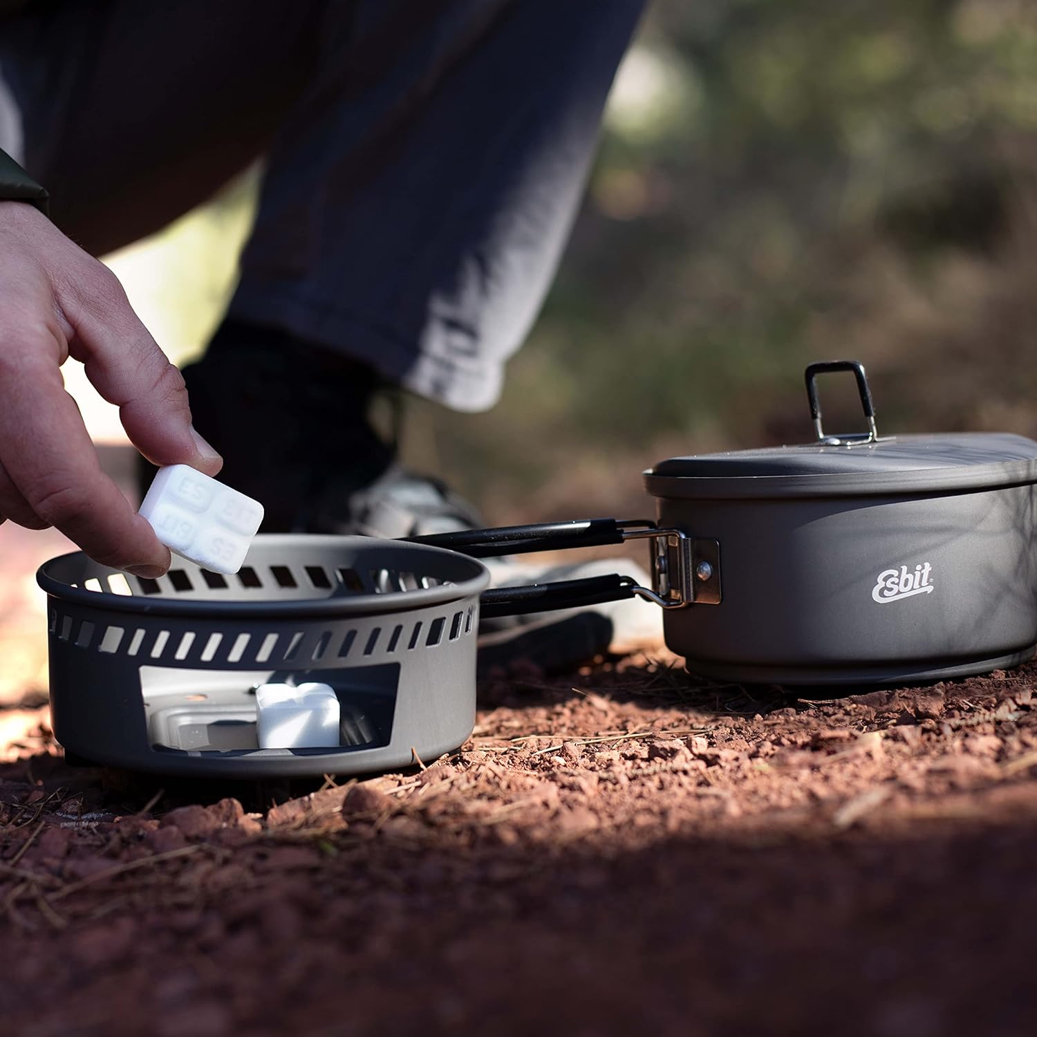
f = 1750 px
the rectangular opening in stove actual length: 7.6 centimeters
the black folding handle at <543, 541> depth estimate: 53.5 centimeters
the rectangular opening in stove range from camera: 53.8 centimeters
